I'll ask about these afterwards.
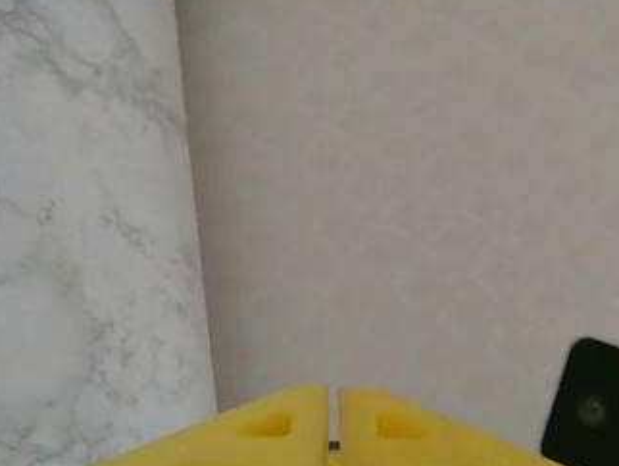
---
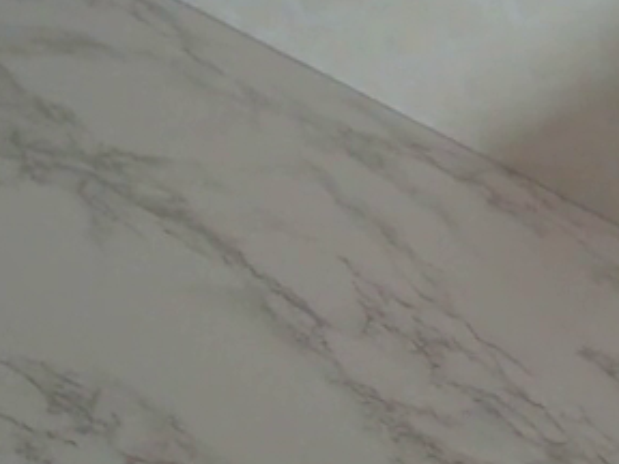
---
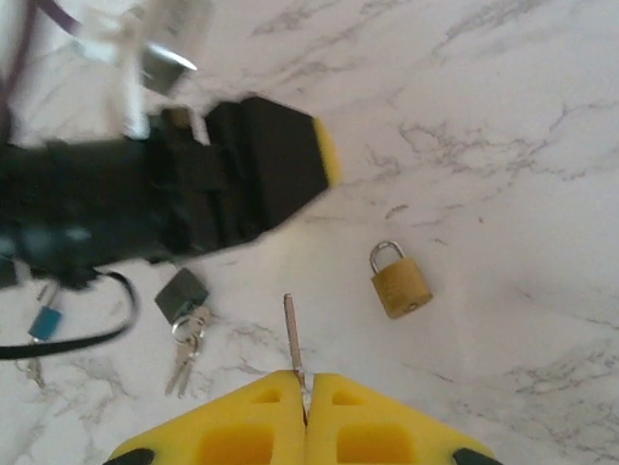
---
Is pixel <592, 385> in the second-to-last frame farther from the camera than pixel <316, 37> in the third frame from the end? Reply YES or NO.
NO
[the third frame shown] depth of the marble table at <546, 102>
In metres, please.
roughly 0.263 m
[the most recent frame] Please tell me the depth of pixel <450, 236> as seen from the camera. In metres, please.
roughly 0.256 m
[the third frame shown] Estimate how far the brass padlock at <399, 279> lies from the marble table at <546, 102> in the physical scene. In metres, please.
roughly 0.129 m
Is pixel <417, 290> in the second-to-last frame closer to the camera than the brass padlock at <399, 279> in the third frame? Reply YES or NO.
NO
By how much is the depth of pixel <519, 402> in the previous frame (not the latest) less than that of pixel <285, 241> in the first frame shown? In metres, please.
0.298 m
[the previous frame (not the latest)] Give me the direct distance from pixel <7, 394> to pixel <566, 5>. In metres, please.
roughly 0.408 m
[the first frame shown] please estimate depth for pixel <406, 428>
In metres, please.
roughly 0.081 m
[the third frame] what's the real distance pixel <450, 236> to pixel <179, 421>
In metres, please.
roughly 0.208 m
